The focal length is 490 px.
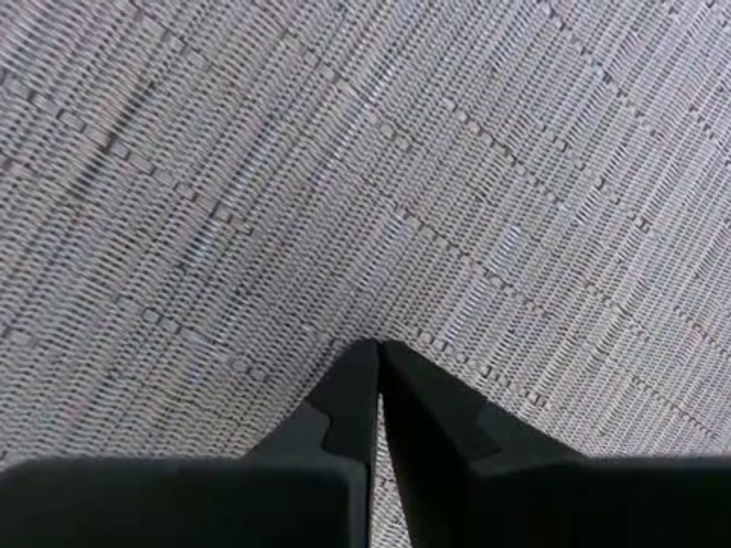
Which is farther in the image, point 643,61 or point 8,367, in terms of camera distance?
point 643,61

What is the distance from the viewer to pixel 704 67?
0.130 metres

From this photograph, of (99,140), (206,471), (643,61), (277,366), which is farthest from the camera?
(643,61)

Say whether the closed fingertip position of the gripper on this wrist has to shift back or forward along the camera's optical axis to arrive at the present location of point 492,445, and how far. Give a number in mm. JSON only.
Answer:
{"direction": "back", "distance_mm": 48}

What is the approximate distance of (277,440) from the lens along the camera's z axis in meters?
0.061

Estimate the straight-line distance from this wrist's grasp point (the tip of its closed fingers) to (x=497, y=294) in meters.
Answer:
0.033

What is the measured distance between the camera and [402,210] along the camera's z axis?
0.344ft

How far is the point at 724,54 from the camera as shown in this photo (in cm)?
13.2

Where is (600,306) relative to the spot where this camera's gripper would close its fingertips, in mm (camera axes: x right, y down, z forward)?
(58, -11, 25)

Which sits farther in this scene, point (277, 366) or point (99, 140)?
point (277, 366)

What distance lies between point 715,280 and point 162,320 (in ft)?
0.509

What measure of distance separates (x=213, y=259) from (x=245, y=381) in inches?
1.02

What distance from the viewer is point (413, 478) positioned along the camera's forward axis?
0.079m

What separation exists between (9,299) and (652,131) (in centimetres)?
14.7

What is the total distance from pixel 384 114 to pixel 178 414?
0.237ft

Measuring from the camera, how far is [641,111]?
126 mm

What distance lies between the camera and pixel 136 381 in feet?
0.296

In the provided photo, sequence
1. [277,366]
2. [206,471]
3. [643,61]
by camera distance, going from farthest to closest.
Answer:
[643,61] → [277,366] → [206,471]

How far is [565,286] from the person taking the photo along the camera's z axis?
0.128 meters

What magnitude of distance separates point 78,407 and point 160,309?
23 mm

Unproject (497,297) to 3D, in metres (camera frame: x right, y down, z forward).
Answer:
(0.031, 0.006, 0.120)

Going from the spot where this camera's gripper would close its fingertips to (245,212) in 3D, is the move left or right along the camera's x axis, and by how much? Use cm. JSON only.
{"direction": "left", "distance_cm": 2.7}

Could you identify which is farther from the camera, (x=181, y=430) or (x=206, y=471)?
(x=181, y=430)

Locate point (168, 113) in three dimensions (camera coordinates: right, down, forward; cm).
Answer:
(-3.4, -2.8, 8.4)

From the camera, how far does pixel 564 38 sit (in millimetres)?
112

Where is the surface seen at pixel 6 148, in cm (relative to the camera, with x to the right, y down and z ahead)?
(-5.7, -2.0, 7.5)
